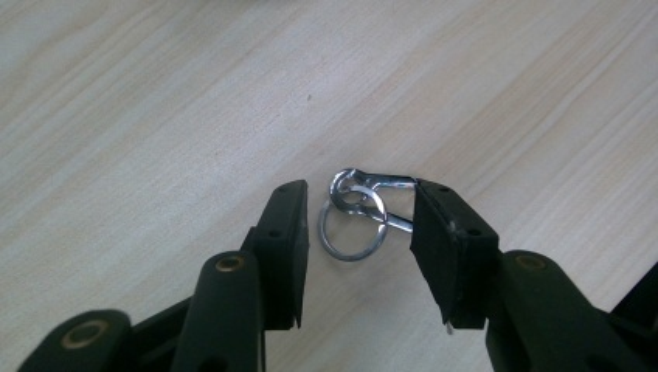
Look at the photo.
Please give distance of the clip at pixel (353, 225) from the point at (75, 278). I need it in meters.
roughly 0.113 meters
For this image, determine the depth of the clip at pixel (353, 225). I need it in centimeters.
roughly 14.3 centimeters
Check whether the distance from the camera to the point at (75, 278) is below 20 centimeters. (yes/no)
yes
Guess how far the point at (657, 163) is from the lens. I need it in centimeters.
roughly 15.9 centimeters
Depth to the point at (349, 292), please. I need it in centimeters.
roughly 14.2 centimeters
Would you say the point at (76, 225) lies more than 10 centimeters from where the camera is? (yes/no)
yes
